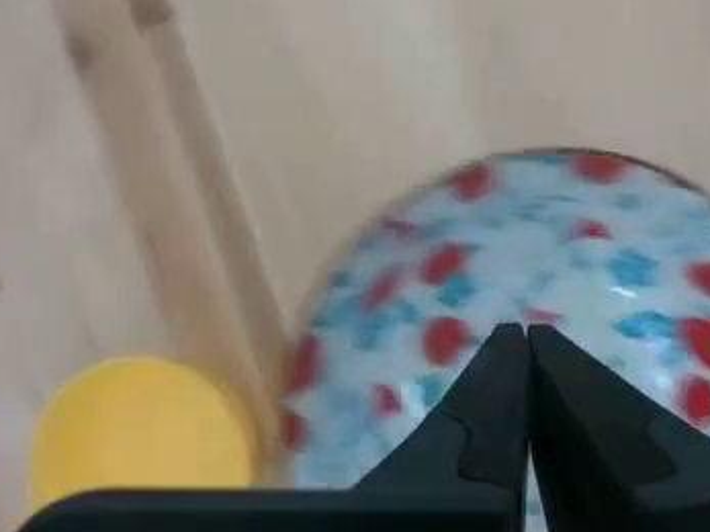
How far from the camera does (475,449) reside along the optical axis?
0.065 metres

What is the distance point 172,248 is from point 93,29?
14.0 cm

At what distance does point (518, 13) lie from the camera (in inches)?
8.67

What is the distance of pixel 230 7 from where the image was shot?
0.243 m

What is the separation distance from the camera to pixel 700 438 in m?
0.063

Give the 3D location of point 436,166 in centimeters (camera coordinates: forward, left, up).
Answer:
(22.8, -2.9, 3.5)

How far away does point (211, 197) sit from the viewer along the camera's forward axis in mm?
406

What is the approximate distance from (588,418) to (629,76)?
17.7 cm

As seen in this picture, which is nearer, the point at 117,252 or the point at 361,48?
the point at 361,48

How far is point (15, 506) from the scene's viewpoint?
438 millimetres

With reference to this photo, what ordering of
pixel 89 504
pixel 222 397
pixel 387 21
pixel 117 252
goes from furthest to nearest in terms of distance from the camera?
pixel 117 252
pixel 222 397
pixel 387 21
pixel 89 504

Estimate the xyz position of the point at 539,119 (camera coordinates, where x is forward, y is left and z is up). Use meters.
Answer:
(0.220, -0.063, 0.050)

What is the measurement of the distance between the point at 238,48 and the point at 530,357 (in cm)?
18.9

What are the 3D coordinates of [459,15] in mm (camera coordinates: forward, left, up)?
(225, -36, 87)

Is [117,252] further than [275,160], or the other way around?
[117,252]

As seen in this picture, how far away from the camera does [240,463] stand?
363mm

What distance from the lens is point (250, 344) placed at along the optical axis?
0.404 metres

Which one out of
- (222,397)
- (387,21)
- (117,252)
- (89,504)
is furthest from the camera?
(117,252)

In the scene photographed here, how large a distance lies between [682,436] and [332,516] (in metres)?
0.044

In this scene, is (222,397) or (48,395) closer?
(222,397)

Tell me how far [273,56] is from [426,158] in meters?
0.066

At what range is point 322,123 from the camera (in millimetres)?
237

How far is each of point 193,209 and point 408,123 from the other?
0.692 feet
